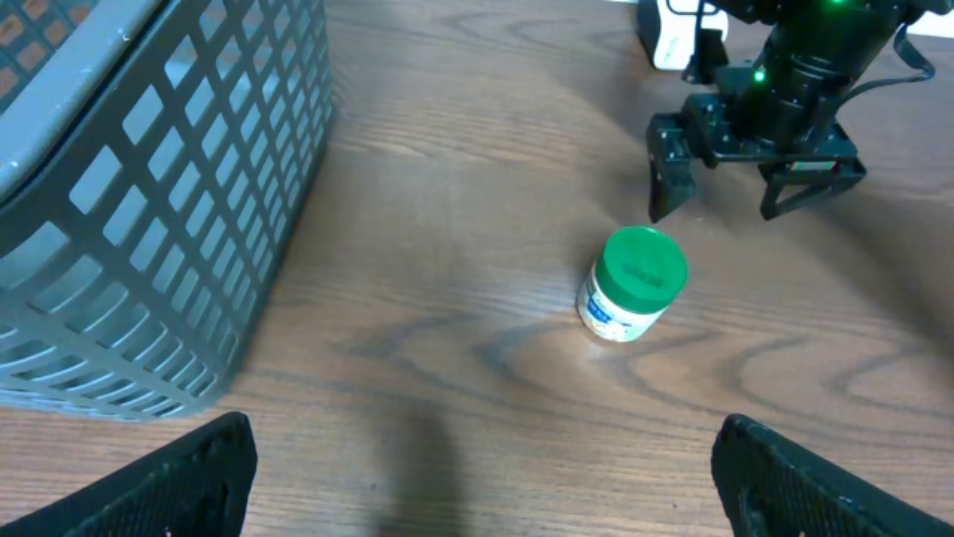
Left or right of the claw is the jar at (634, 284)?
Should be right.
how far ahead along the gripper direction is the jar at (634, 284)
I'd say 23.5 centimeters.
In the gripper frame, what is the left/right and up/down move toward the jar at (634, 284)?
Move the gripper 10.9 centimeters right and 9.0 centimeters down.
